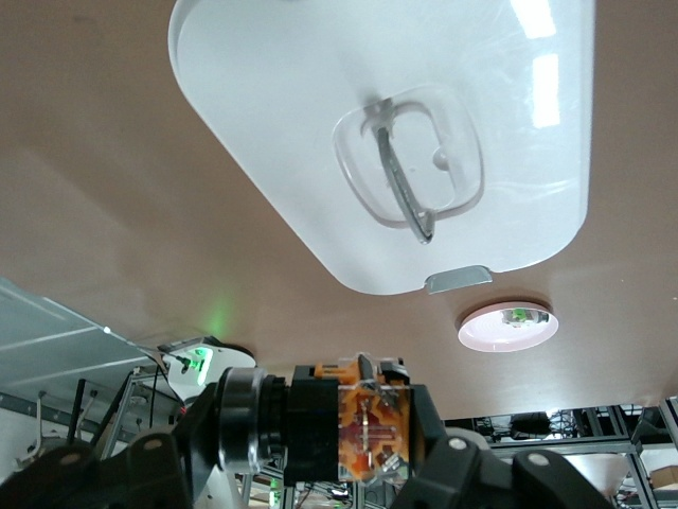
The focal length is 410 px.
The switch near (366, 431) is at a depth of 13 cm.
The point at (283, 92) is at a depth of 25 cm.
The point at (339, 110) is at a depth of 26 cm.
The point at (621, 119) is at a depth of 43 cm.
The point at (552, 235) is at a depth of 35 cm.
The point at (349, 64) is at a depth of 24 cm.
